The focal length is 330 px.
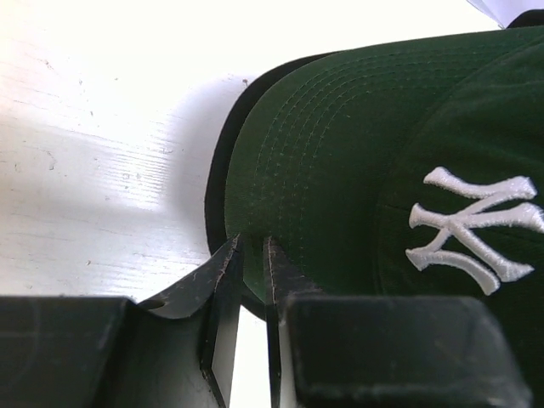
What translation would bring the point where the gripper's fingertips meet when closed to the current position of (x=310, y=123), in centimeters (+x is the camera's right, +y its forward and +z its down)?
(2.7, 0.9, -5.6)

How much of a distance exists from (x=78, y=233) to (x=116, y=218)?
0.078 ft

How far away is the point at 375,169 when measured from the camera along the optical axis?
146 mm

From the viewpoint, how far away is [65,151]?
7.95 inches

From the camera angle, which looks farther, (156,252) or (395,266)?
(156,252)

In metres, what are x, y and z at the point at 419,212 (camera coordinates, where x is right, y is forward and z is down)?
(0.060, 0.129, 0.002)

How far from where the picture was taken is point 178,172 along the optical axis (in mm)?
233

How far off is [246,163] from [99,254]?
0.400 feet

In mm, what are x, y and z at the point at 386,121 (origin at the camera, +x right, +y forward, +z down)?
(53, 147, -38)

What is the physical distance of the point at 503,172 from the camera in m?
0.12

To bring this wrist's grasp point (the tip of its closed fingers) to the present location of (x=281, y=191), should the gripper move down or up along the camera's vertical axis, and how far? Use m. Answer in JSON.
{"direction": "up", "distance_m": 0.024}

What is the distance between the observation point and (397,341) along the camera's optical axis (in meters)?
0.03

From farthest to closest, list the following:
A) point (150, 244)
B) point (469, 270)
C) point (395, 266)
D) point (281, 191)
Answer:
1. point (150, 244)
2. point (281, 191)
3. point (395, 266)
4. point (469, 270)

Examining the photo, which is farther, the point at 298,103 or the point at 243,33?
the point at 243,33

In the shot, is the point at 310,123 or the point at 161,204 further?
the point at 161,204

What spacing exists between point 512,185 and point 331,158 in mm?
68

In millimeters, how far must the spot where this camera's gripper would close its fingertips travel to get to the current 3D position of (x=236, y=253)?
24

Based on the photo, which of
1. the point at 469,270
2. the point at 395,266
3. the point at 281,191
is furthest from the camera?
the point at 281,191

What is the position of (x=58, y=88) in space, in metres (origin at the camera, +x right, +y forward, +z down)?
(-0.124, 0.197, -0.071)

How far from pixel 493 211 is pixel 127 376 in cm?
12.1

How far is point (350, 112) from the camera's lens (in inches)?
6.03

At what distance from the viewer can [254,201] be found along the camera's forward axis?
160 millimetres

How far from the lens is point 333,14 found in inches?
10.95

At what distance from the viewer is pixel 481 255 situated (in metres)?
0.11

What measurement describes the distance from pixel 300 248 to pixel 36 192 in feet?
0.53

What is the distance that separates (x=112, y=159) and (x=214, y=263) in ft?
0.47

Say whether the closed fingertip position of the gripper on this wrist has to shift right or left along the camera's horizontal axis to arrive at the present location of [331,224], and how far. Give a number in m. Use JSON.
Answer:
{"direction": "right", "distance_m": 0.034}
